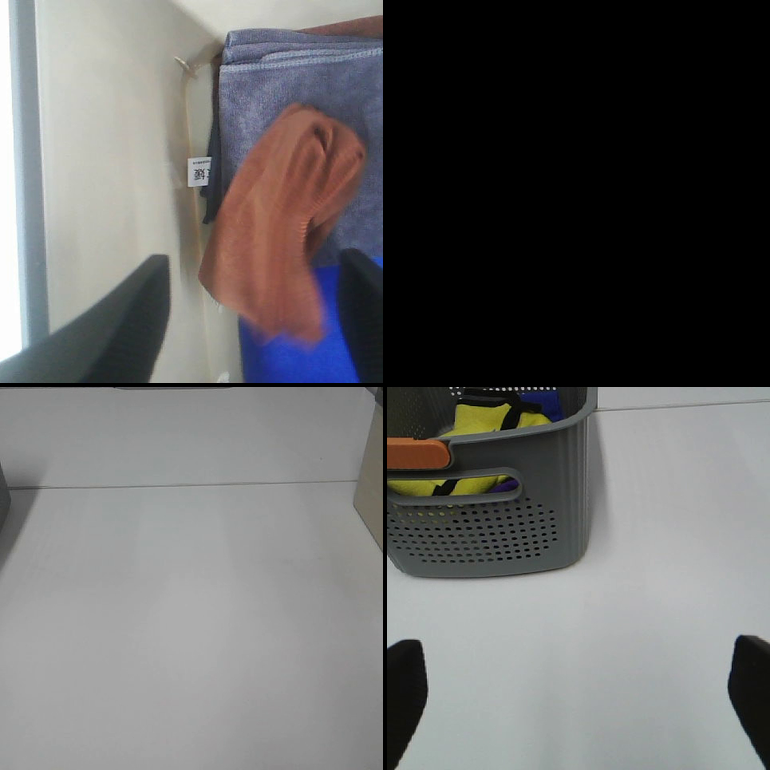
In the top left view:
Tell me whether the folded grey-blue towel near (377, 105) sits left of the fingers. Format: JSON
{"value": false}
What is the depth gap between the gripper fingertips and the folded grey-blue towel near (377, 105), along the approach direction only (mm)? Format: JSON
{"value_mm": 200}
